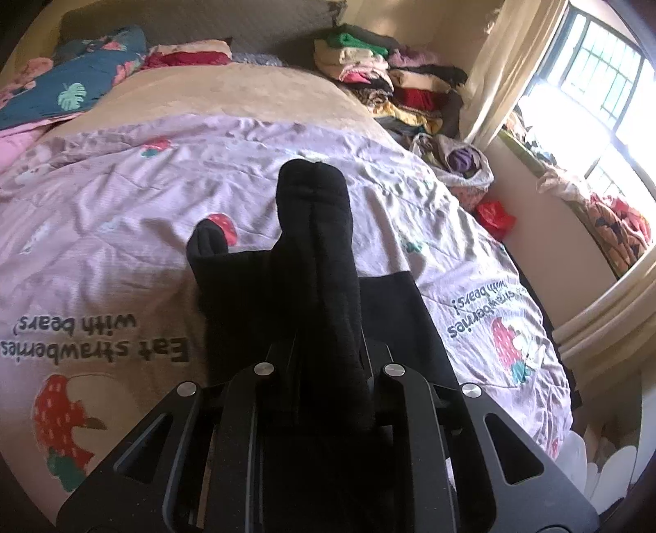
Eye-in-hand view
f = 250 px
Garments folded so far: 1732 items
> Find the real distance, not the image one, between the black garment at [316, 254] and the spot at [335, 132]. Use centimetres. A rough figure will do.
52 cm.
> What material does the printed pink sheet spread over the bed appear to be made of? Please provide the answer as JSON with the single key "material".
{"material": "fabric"}
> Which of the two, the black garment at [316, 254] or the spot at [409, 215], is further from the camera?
The spot at [409, 215].
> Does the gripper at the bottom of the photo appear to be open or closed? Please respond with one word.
Closed
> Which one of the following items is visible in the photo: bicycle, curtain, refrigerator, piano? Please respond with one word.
Curtain
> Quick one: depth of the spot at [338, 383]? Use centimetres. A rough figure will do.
7 cm.
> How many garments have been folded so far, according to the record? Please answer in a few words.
1732 items
